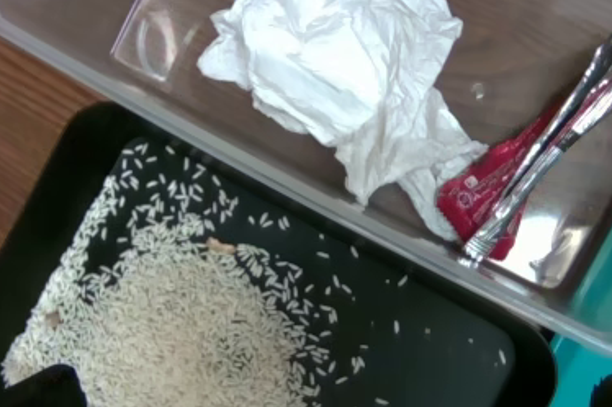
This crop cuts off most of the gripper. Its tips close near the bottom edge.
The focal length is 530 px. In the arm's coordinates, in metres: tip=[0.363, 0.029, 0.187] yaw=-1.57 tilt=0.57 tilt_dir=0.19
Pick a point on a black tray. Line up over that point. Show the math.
Black tray: at (472, 394)
Where the gripper would land: (380, 307)
Offset right in the image ≈ 0.048 m
Offset up in the image ≈ -0.044 m
Image right, in the arm's axes = (cos(yaw), sin(yaw)) = (cos(-1.57), sin(-1.57)) = (0.001, -1.000)
Image up, in the arm's axes = (-sin(yaw), cos(yaw)) = (1.000, 0.001)
Move = offset right · image right + offset up · image up = 0.048 · (0.001, -1.000) + (-0.044) · (1.000, 0.001) = (-0.044, -0.048) m
Goal = tip + move = (0.363, 0.029) + (-0.044, -0.048) = (0.319, -0.019) m
Distance to move = √((-0.044)² + (-0.048)²) = 0.065 m
Lined up to begin with (within 0.02 m)? 0.065 ≥ 0.02, so no
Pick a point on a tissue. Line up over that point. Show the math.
Tissue: at (336, 28)
Where the gripper would land: (380, 307)
Offset right in the image ≈ -0.022 m
Offset up in the image ≈ 0.142 m
Image right, in the arm's axes = (cos(yaw), sin(yaw)) = (cos(-1.57), sin(-1.57)) = (0.001, -1.000)
Image up, in the arm's axes = (-sin(yaw), cos(yaw)) = (1.000, 0.001)
Move = offset right · image right + offset up · image up = -0.022 · (0.001, -1.000) + 0.142 · (1.000, 0.001) = (0.142, 0.022) m
Goal = tip + move = (0.363, 0.029) + (0.142, 0.022) = (0.505, 0.051) m
Distance to move = √(0.142² + 0.022²) = 0.144 m
Lined up to begin with (within 0.02 m)? 0.144 ≥ 0.02, so no
